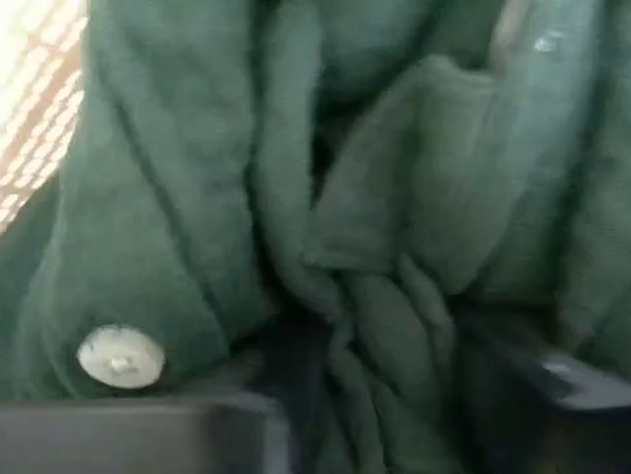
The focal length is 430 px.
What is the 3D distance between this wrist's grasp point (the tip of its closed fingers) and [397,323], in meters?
0.019

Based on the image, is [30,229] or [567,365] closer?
[567,365]

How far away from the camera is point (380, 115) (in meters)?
0.085

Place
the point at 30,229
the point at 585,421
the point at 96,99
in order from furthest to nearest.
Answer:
the point at 30,229 > the point at 96,99 > the point at 585,421

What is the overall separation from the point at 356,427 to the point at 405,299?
0.093 ft

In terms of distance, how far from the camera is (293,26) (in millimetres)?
81

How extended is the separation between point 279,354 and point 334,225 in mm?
29

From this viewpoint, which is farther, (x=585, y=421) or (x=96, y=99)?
(x=96, y=99)

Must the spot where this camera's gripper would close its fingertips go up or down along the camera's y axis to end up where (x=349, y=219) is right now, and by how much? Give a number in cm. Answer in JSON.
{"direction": "up", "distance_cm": 2.4}

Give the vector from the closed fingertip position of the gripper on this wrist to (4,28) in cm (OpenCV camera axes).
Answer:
(-12.0, -8.8, 3.9)

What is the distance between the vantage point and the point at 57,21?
0.145 metres

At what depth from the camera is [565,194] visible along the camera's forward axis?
0.085 meters

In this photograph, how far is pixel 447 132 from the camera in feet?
0.266

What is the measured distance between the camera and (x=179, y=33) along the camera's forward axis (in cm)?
7.5

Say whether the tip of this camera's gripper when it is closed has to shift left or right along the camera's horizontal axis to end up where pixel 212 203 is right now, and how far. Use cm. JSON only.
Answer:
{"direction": "left", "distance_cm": 3.7}

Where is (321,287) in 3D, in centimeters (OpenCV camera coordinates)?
(0.1, 1.1, 9.1)

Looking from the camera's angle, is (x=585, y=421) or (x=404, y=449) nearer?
(x=585, y=421)

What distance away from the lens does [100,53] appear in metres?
0.075

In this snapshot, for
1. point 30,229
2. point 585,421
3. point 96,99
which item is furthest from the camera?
point 30,229

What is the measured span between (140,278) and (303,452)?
0.139 ft

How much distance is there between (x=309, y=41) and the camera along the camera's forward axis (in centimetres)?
8.1

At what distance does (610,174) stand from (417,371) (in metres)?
0.056

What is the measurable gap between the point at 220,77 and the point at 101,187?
0.095ft

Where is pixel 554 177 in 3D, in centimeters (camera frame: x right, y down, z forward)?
(4.9, -1.2, 8.4)

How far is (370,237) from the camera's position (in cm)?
9.1

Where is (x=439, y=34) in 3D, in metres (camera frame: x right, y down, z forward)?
(0.026, -0.042, 0.087)

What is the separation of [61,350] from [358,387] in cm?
5.8
